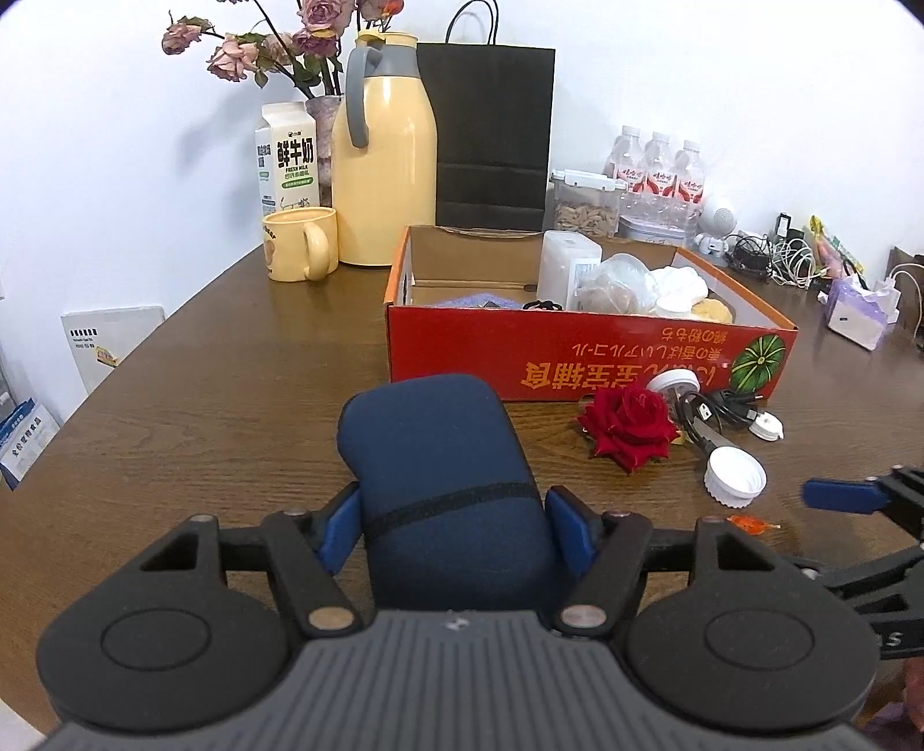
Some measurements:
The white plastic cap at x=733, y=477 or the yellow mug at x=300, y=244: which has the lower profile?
white plastic cap
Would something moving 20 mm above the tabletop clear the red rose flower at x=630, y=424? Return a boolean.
false
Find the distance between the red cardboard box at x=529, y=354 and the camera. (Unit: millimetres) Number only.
277
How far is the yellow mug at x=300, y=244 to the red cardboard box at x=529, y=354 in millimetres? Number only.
333
